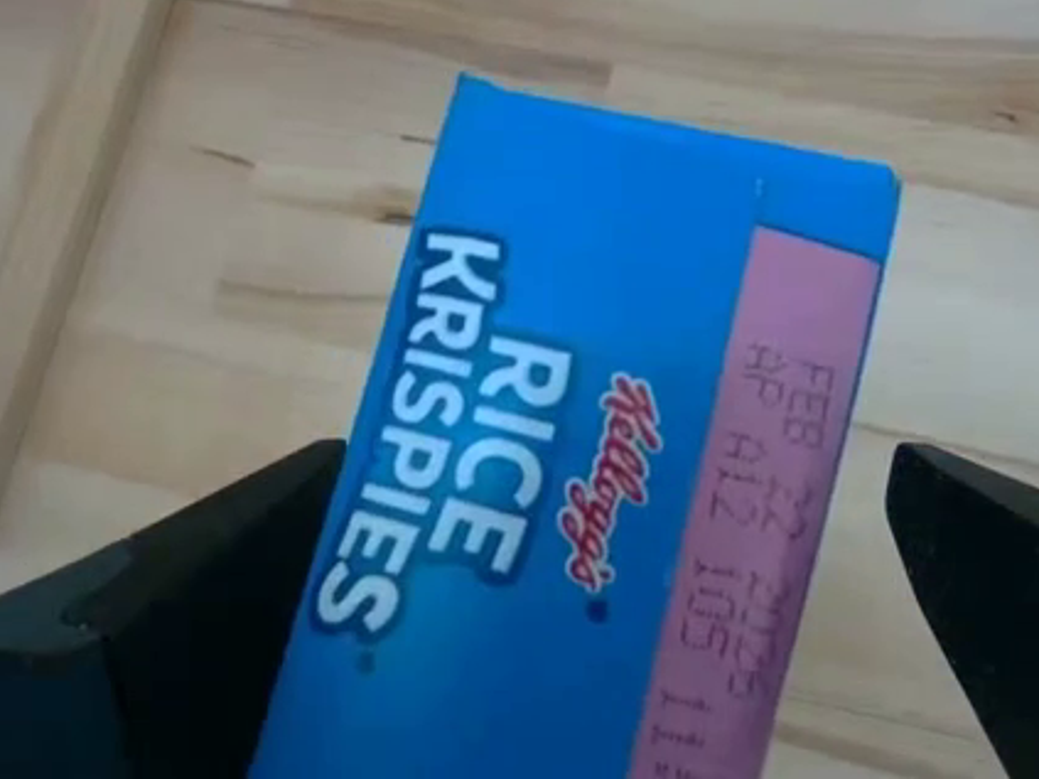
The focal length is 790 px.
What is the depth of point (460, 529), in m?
0.066
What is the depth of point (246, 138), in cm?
21.2
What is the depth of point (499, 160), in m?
0.073
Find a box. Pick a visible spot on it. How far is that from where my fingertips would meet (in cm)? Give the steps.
Where the fingertips would meet: at (627, 477), depth ≈ 10.9 cm
Box: at (546, 627), depth ≈ 6.4 cm
Ahead = object depth − fingertip depth = 6.4 − 10.9 = -4.5 cm
Right of the fingertips ≈ -1.1 cm
Down from the fingertips ≈ 0.5 cm
Total distance = √(ahead² + right² + down²) = √((-4.5)² + (-1.1)² + 0.5²) = 4.7 cm
